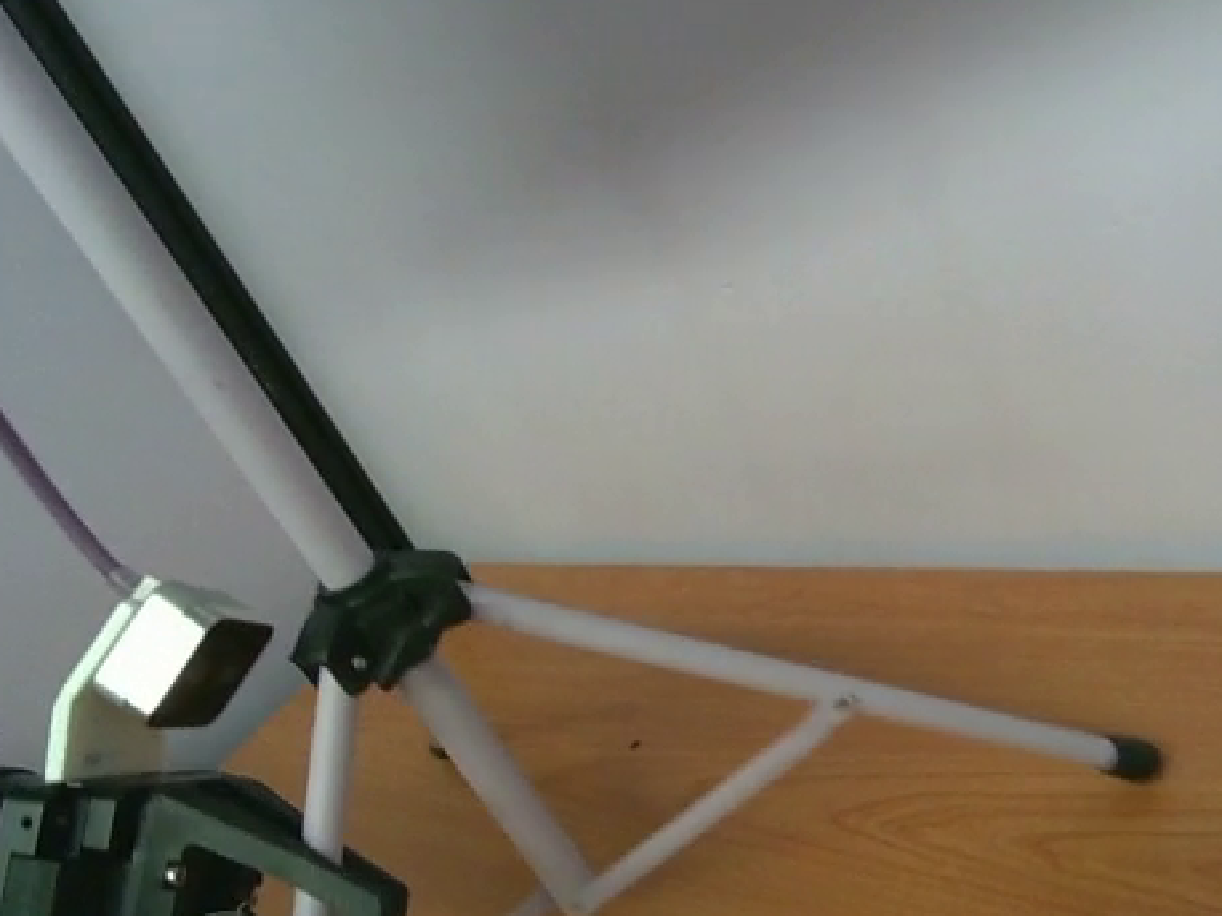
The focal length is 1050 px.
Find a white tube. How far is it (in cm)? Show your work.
Pixel: (86, 174)
Edge pixels: (116, 296), (168, 259)
Apparent size = √((168 − 116)² + (296 − 259)²) = 64 px
Actual size ≈ 1.7 cm
Distance = focal length × actual size / apparent size = 1050 × 1.7 / 64 = 27.9 cm
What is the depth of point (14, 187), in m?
0.719
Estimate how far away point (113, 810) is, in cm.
30.6
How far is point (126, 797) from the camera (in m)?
0.312
